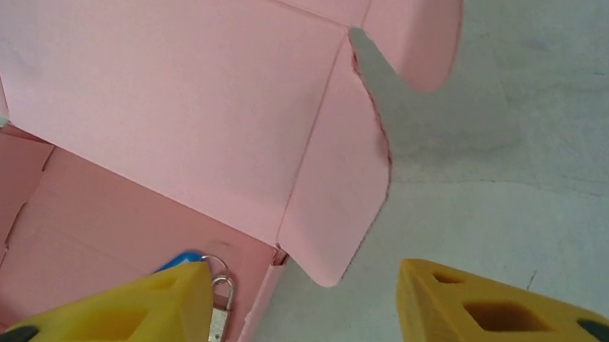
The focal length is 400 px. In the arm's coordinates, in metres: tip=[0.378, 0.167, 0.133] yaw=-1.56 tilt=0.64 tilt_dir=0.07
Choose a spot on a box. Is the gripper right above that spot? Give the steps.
Box: at (166, 60)
Spot straight below the gripper: (310, 255)
Offset right in the image ≈ -0.047 m
Offset up in the image ≈ 0.068 m
Image right, in the arm's axes = (cos(yaw), sin(yaw)) = (cos(-1.56), sin(-1.56)) = (0.011, -1.000)
Image up, in the arm's axes = (-sin(yaw), cos(yaw)) = (1.000, 0.011)
Move = offset right × image right + offset up × image up = -0.047 × (0.011, -1.000) + 0.068 × (1.000, 0.011) = (0.067, 0.048) m
New position = tip + move = (0.378, 0.167) + (0.067, 0.048) = (0.445, 0.215) m
Length of the move = √(0.067² + 0.048²) = 0.082 m
Lined up (within 0.02 m)? 0.082 ≥ 0.02, so no
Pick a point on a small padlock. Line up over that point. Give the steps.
Small padlock: at (221, 314)
Spot straight below the gripper: (310, 255)
Offset right in the image ≈ -0.048 m
Offset up in the image ≈ -0.036 m
Image right, in the arm's axes = (cos(yaw), sin(yaw)) = (cos(-1.56), sin(-1.56)) = (0.011, -1.000)
Image up, in the arm's axes = (-sin(yaw), cos(yaw)) = (1.000, 0.011)
Move = offset right × image right + offset up × image up = -0.048 × (0.011, -1.000) + (-0.036) × (1.000, 0.011) = (-0.037, 0.048) m
New position = tip + move = (0.378, 0.167) + (-0.037, 0.048) = (0.341, 0.215) m
Length of the move = √((-0.037)² + 0.048²) = 0.061 m
Already lined up (within 0.02 m)? 0.061 ≥ 0.02, so no
